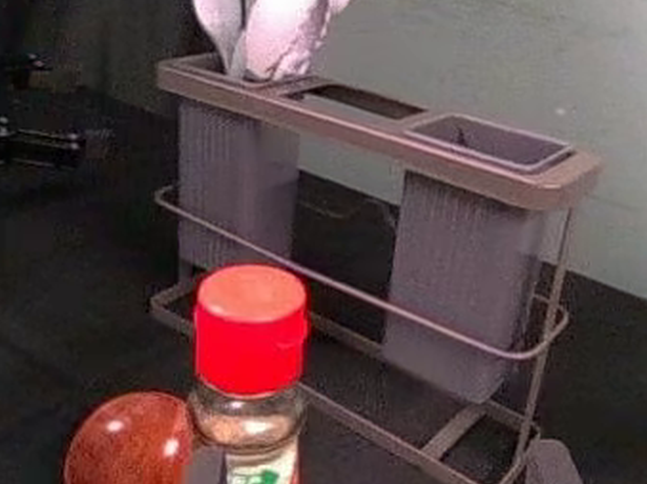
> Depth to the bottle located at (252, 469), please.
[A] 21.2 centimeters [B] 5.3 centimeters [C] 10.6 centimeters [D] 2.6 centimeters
[A]
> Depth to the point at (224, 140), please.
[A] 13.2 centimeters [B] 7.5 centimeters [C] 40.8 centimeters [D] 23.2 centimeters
[C]
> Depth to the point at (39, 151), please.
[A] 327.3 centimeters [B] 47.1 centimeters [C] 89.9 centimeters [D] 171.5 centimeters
[B]
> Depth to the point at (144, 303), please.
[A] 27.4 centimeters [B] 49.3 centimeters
[B]
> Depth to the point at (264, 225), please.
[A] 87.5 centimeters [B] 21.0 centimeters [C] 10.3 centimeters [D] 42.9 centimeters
[D]
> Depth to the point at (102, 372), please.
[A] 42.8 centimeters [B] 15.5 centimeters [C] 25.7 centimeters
[A]
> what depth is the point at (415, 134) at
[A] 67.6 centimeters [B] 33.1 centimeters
[B]
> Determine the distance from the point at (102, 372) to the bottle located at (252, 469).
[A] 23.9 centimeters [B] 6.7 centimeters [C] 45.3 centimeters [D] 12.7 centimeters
[A]
